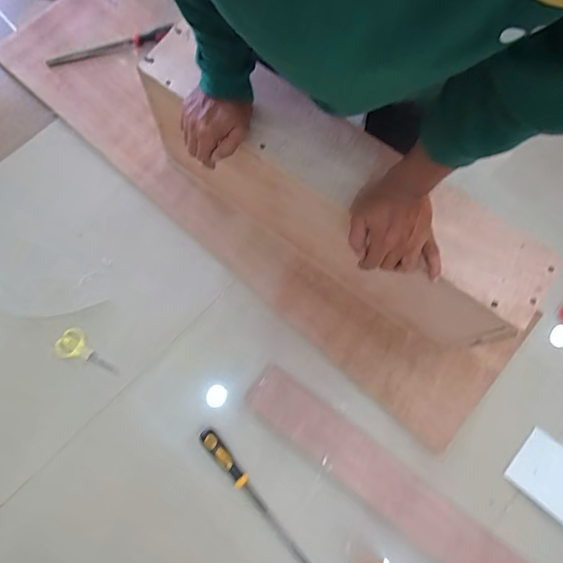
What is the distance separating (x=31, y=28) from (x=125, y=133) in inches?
14.73

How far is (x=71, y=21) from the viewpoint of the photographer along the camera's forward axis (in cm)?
94.8

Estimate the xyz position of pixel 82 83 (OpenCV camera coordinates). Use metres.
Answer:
(-0.426, -0.423, 0.895)

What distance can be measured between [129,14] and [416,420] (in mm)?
1042

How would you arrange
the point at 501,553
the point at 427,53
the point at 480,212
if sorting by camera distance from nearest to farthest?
1. the point at 427,53
2. the point at 480,212
3. the point at 501,553

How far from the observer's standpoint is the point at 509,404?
812 mm

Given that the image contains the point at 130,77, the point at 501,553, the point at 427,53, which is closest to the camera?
the point at 427,53

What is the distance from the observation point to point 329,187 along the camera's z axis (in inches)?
23.88

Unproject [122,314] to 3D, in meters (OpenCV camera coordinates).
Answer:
(-0.301, 0.063, 0.813)

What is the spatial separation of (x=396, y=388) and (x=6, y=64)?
1061mm

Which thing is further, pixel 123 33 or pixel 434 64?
pixel 123 33

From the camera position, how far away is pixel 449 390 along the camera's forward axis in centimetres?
79.5

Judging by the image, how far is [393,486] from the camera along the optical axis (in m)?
0.747

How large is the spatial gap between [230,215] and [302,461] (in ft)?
1.516

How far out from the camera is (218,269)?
0.845m

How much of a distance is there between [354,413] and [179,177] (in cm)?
56.4

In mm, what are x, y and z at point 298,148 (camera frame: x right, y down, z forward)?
(23, -190, 620)

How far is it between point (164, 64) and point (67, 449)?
656 mm

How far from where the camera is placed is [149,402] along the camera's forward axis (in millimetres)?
782

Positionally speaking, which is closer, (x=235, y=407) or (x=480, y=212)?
(x=480, y=212)

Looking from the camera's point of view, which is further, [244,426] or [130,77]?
[130,77]

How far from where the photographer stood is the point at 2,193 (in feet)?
2.826

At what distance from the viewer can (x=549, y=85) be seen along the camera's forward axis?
0.303 meters
